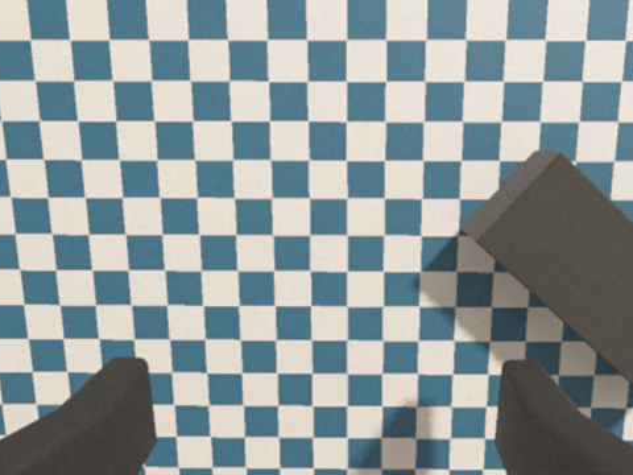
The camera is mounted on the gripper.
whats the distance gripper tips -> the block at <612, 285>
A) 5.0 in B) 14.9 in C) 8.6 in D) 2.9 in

D) 2.9 in

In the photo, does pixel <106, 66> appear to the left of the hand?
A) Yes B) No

A) Yes

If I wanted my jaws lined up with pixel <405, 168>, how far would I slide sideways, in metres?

right: 0.020 m

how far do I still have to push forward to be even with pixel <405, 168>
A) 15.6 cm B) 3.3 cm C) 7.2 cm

B) 3.3 cm

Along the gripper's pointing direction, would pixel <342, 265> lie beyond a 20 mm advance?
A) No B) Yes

B) Yes

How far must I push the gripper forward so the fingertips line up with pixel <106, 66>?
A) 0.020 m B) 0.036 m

B) 0.036 m

